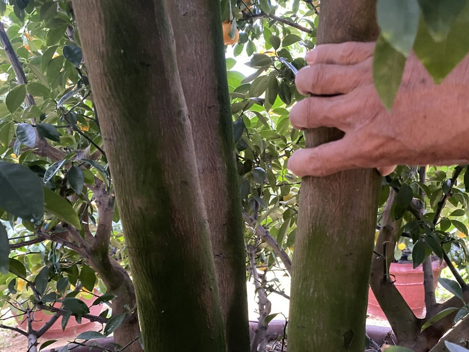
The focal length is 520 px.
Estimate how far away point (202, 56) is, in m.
0.551
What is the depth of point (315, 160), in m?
0.433
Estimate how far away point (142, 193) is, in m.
0.409
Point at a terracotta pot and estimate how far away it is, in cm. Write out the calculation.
Pixel: (408, 287)
Opposite edges: (368, 314), (444, 262)
Span in pixels = √((444 - 368)² + (314 - 262)²) = 92 px
Real span ≈ 25.0 cm
Distance = focal length × real span / span in pixels = 520 × 25.0 / 92 = 141.3 cm
